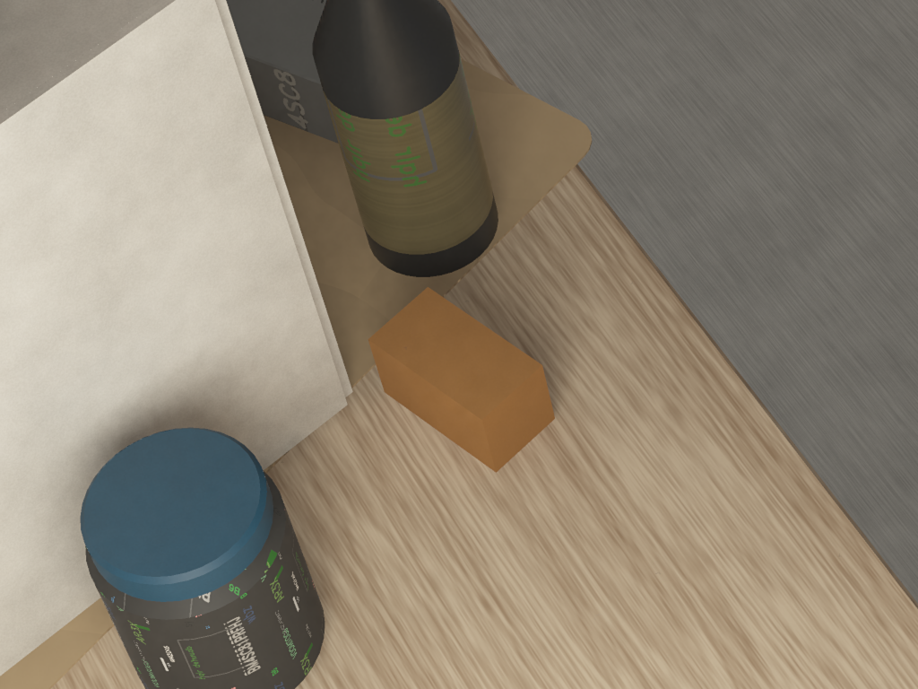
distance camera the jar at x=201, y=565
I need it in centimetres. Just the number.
103.0
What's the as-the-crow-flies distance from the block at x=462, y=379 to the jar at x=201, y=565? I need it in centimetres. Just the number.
15.8
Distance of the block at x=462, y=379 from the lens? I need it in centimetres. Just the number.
114.1
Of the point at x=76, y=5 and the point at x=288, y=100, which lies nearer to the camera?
point at x=76, y=5
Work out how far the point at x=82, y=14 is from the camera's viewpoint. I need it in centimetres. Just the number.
99.9
